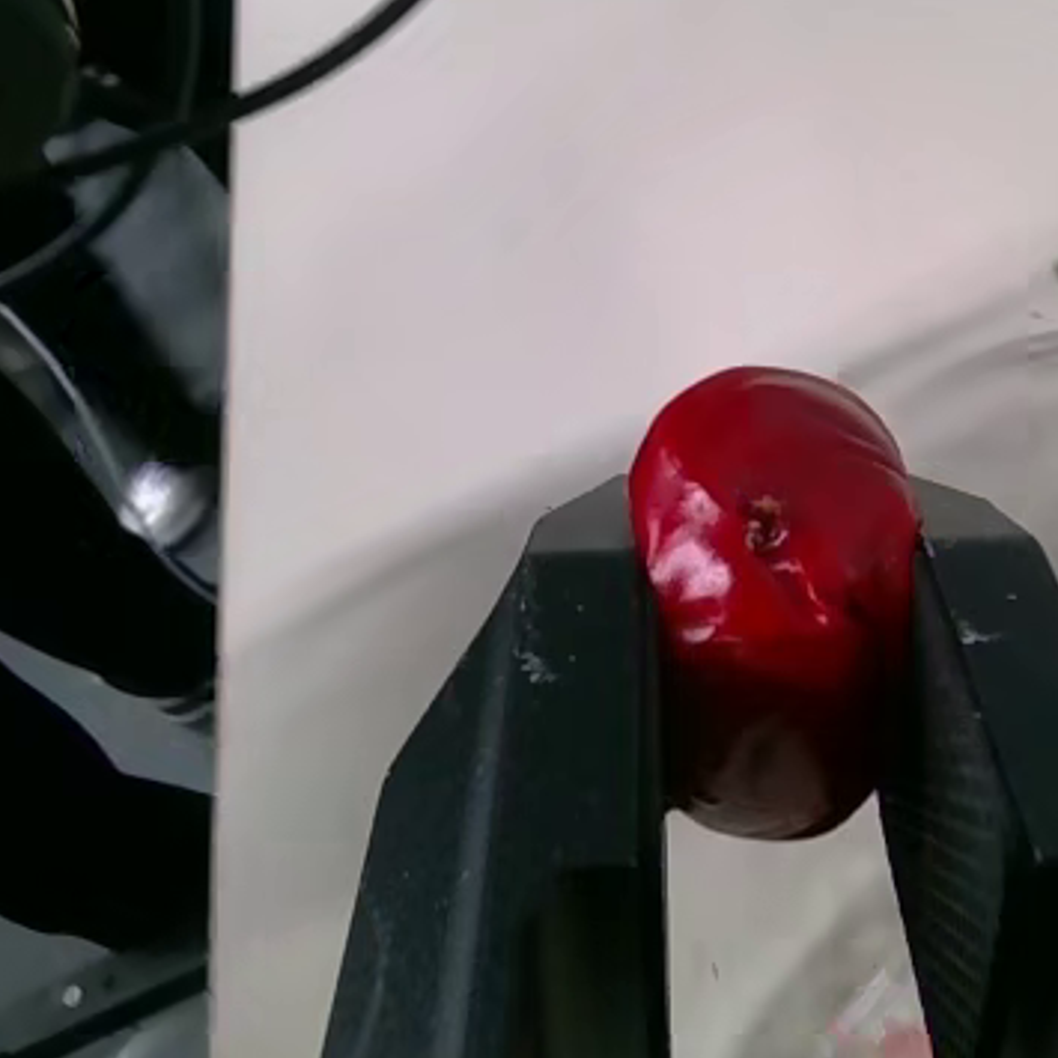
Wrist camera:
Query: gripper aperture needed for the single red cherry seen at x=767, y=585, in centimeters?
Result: Best guess: 1.6 cm.
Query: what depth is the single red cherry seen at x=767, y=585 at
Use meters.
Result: Approximately 0.072 m.
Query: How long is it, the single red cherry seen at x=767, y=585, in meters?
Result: I'd guess 0.032 m.
